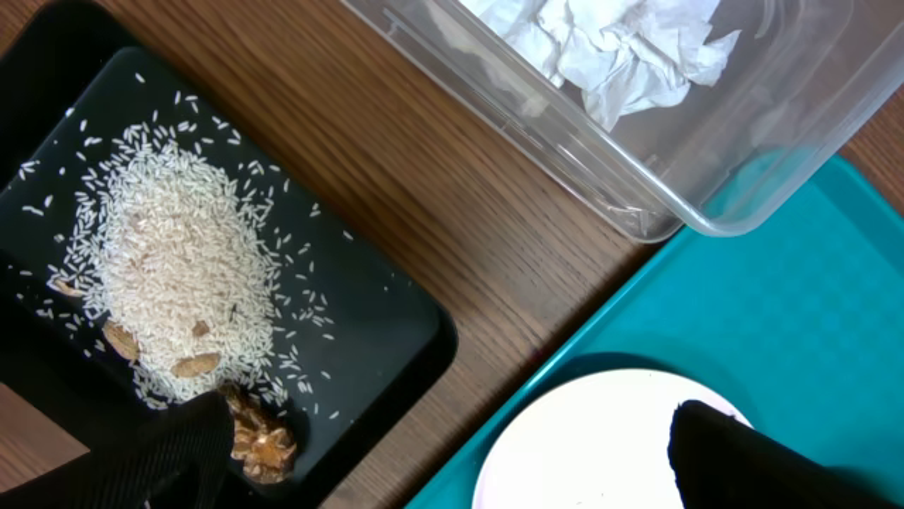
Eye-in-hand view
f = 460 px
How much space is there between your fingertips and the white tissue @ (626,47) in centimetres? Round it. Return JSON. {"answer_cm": 21}
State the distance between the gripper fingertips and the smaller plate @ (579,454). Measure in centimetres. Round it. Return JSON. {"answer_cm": 23}
